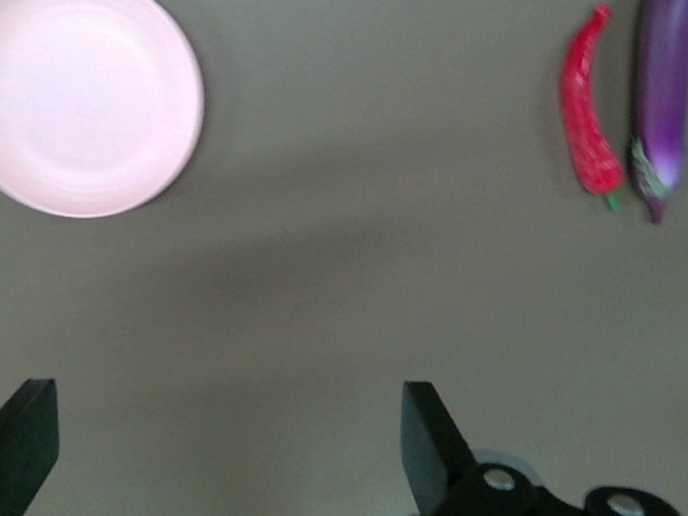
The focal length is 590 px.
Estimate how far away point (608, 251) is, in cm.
53.3
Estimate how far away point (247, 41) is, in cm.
48.3
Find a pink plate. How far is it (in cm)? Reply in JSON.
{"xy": [77, 88], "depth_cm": 47.9}
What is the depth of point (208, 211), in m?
0.512
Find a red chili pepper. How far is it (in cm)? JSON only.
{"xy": [599, 170], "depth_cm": 50.0}
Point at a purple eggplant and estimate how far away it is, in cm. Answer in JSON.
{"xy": [673, 5], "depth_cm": 45.4}
